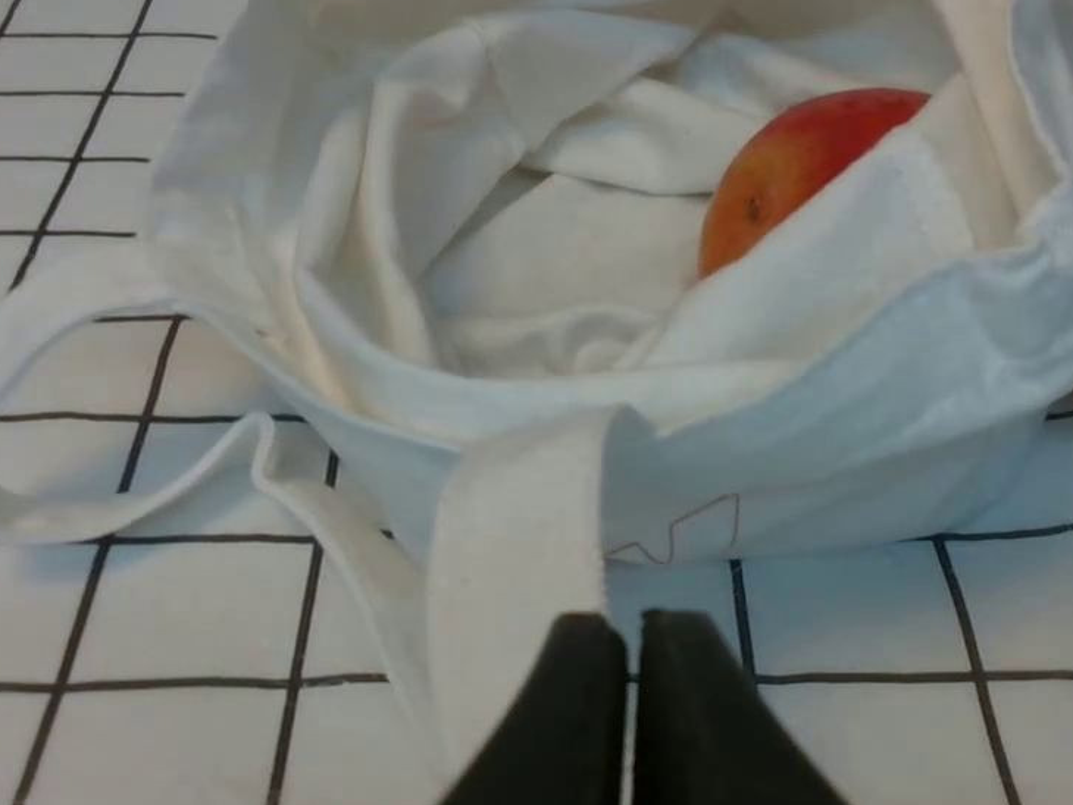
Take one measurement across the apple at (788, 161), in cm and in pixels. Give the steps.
Actual span ~ 5.5 cm
Opposite edges: (699, 235), (879, 88)
Span in the image = sqrt((879 - 699)**2 + (235 - 88)**2) = 232 px
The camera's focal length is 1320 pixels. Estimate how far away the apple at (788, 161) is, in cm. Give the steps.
Distance = focal length * actual span / span in the image = 1320 * 5.5 / 232 = 31.3 cm
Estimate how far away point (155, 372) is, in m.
0.332
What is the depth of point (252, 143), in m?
0.306
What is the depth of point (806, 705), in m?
0.268
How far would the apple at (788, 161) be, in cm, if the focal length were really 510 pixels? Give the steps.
Distance = focal length * actual span / span in the image = 510 * 5.5 / 232 = 12.1 cm
